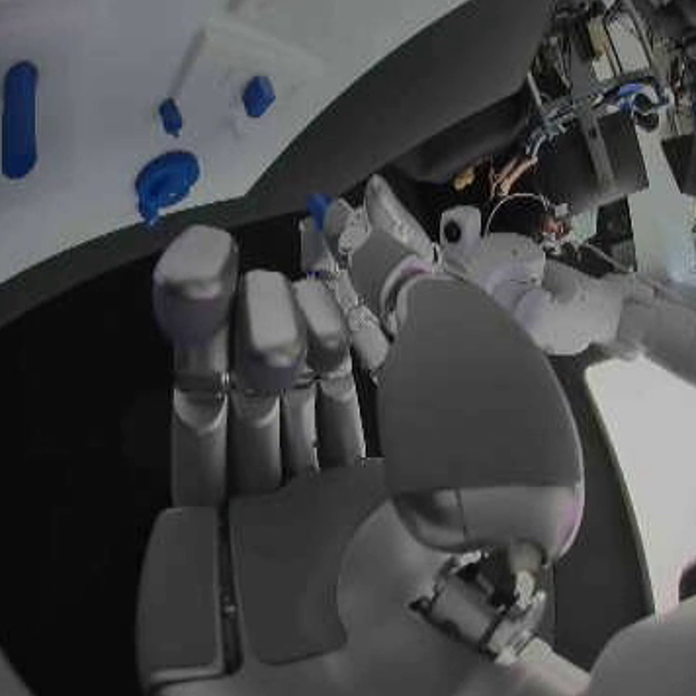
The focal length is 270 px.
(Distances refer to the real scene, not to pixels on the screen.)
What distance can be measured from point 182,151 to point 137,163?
3.9cm

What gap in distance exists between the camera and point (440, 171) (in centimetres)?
137.3

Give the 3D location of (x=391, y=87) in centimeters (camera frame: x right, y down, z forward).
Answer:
(5.1, -25.3, 25.1)

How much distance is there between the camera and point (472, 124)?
1.055 m

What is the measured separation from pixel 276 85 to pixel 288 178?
0.244 m

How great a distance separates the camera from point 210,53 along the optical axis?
10.0 cm

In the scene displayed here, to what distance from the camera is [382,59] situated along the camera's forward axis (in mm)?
191

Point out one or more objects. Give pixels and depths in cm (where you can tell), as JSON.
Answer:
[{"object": "blue peg", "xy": [18, 116]}, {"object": "blue gear", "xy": [165, 180], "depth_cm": 17.4}]

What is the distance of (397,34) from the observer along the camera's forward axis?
0.155 m

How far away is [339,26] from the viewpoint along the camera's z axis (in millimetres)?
126

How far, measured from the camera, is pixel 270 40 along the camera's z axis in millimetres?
115

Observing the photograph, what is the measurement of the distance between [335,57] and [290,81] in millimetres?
40

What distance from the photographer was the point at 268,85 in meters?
0.142

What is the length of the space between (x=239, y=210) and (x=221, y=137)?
0.228 m

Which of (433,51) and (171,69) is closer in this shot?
(171,69)

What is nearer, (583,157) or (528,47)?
(528,47)

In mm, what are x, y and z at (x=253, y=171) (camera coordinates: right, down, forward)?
(-122, -174, 287)

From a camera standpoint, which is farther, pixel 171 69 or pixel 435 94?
pixel 435 94
